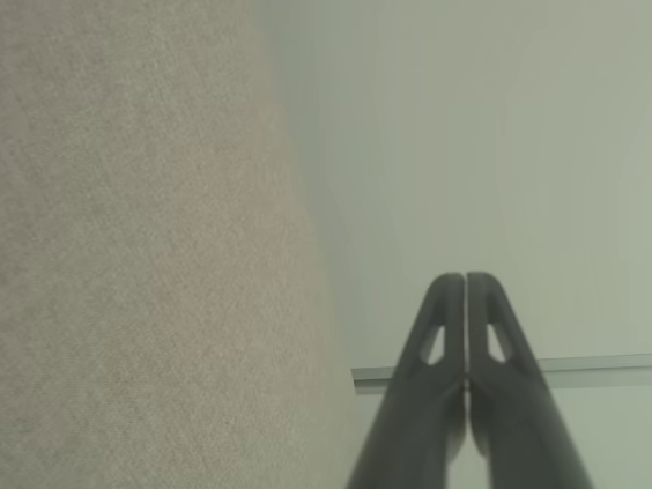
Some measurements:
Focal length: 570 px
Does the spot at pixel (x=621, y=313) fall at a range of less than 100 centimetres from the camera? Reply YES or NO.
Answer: YES
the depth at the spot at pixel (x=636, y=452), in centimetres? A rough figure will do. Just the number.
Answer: 92
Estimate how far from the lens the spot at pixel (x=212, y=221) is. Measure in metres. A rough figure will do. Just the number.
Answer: 0.29
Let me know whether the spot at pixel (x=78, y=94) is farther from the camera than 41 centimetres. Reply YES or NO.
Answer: NO
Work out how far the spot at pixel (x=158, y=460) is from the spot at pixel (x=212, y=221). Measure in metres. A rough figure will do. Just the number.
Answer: 0.11
